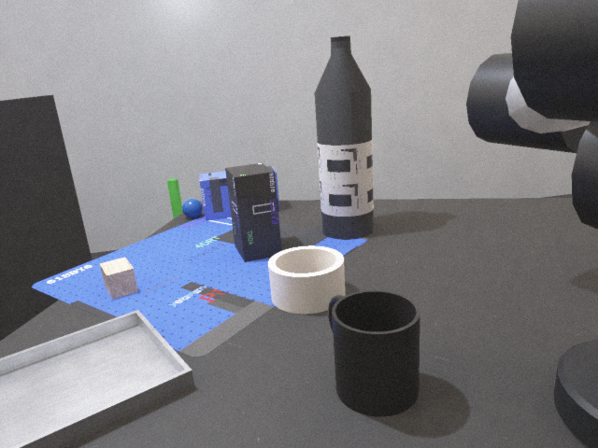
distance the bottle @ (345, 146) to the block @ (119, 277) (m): 0.375
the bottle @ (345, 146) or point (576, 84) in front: point (576, 84)
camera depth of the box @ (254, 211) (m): 0.685
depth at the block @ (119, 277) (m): 0.617
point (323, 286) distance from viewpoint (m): 0.540
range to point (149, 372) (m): 0.456
